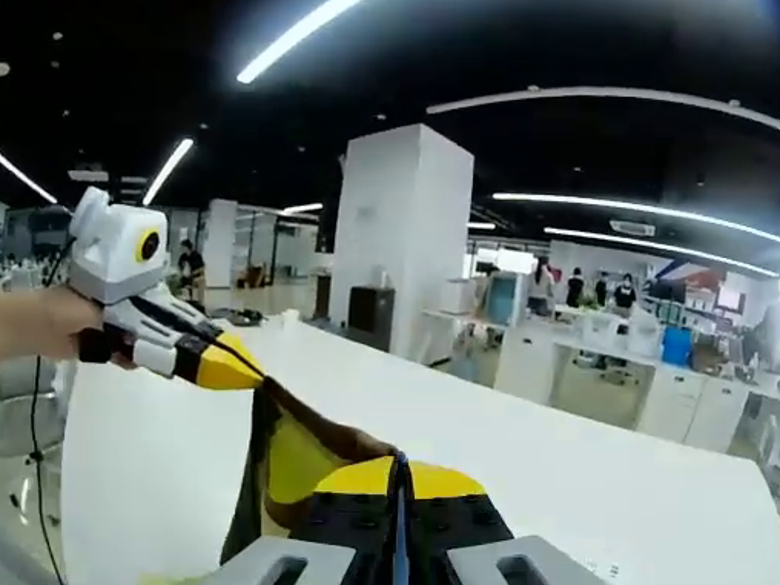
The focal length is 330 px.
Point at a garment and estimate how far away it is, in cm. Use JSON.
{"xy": [294, 464], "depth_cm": 15.7}
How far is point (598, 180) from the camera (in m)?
3.517
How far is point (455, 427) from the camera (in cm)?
76.4
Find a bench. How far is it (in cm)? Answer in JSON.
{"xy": [578, 487], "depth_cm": 51.8}
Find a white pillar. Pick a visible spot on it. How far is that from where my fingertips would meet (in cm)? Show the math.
Where the fingertips would meet: at (428, 452), depth ≈ 12.8 cm
White pillar: at (401, 241), depth ≈ 290.0 cm
Forward = object depth − fingertip depth = 290.0 − 12.8 = 277.2 cm
Right of the fingertips ≈ -0.8 cm
Down from the fingertips ≈ -75.9 cm
Distance = √(forward² + right² + down²) = √(277.2² + (-0.8)² + (-75.9)²) = 287.4 cm
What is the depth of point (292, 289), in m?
4.433
